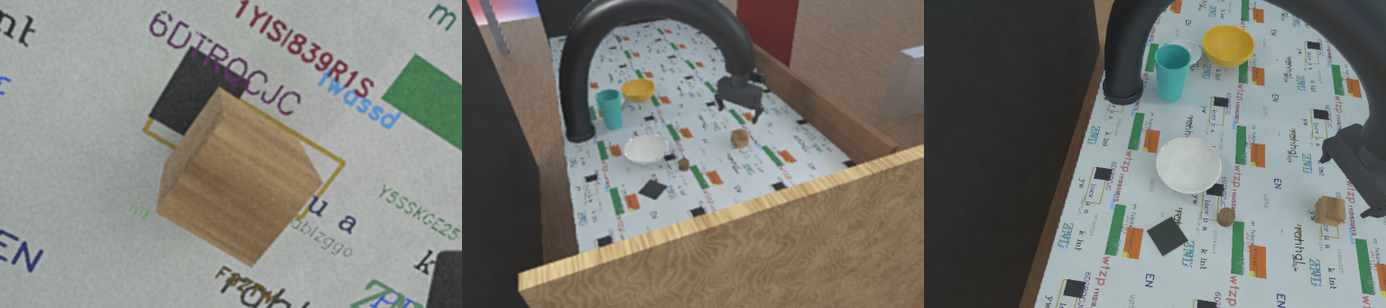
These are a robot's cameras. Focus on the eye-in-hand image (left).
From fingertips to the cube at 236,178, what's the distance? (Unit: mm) 52 mm
